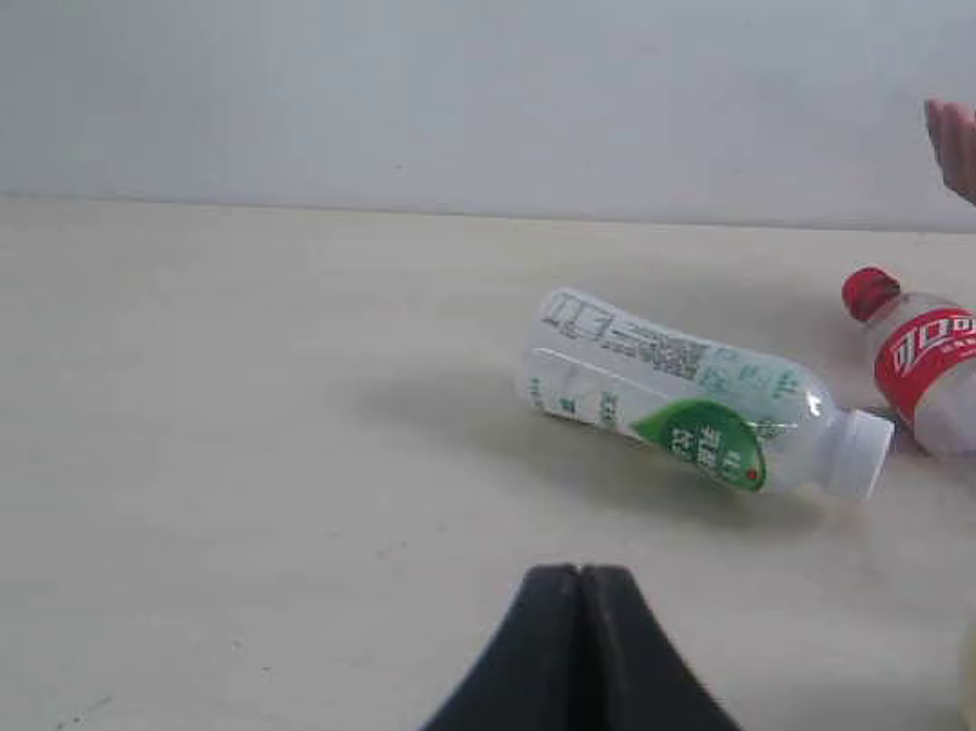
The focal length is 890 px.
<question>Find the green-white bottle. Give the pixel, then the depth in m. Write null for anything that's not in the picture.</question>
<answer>x=699, y=414, 0.400 m</answer>
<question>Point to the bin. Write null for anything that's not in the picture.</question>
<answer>null</answer>
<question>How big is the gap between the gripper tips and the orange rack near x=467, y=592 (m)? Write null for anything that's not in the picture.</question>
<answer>null</answer>
